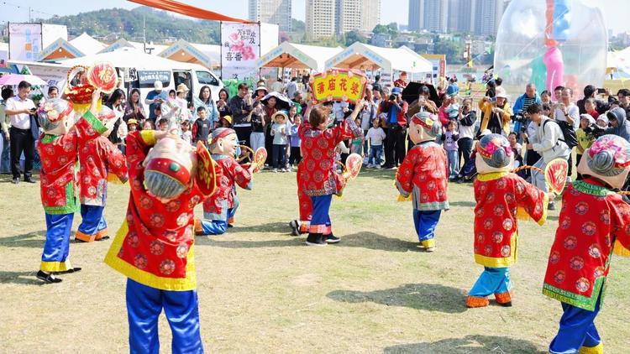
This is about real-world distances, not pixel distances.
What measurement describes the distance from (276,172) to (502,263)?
26.1 feet

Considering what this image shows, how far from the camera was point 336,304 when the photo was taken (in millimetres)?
5754

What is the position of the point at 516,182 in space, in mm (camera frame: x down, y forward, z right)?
(44, 5547, 1629)

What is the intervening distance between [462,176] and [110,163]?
6.83 meters

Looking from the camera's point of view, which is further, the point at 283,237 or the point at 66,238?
the point at 283,237

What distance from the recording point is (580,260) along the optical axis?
4.45 metres

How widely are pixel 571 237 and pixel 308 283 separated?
260cm

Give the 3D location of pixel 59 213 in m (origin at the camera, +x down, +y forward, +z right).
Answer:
(0.33, 6.10, -2.28)

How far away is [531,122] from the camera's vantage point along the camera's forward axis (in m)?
9.96

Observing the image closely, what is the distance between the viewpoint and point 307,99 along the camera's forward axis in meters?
15.2

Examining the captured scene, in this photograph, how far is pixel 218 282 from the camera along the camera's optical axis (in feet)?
20.8

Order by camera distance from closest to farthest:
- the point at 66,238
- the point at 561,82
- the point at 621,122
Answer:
the point at 66,238, the point at 621,122, the point at 561,82

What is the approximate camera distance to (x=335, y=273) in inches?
262

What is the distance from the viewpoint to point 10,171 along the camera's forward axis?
12648 mm

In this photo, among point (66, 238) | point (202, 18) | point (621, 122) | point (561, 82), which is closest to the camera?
point (66, 238)

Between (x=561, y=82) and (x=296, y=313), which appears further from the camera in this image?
(x=561, y=82)

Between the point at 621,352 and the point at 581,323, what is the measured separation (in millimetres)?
654

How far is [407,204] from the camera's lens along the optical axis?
10180 millimetres

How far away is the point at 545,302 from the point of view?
5.93 m

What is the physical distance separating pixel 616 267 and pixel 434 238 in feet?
6.61

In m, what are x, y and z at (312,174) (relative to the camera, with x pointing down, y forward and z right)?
(-0.03, 7.65, -0.03)

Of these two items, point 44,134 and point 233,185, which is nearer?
point 44,134

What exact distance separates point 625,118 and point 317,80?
5.09m
